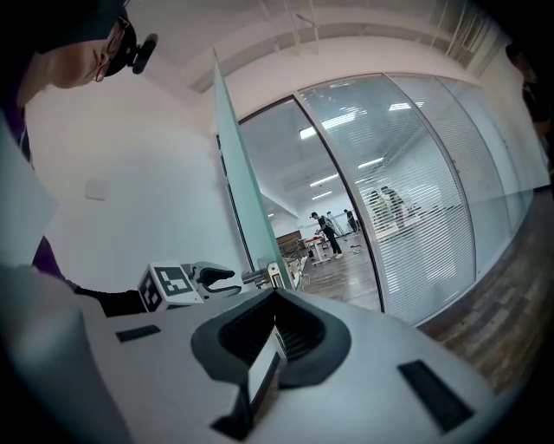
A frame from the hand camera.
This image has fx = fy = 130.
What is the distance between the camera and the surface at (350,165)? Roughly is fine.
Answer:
roughly 81 cm
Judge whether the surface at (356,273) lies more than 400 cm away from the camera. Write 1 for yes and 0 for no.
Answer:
0
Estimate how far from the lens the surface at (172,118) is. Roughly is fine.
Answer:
roughly 70 cm
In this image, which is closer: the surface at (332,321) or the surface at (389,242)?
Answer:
the surface at (332,321)
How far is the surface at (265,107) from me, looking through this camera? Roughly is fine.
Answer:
roughly 103 cm
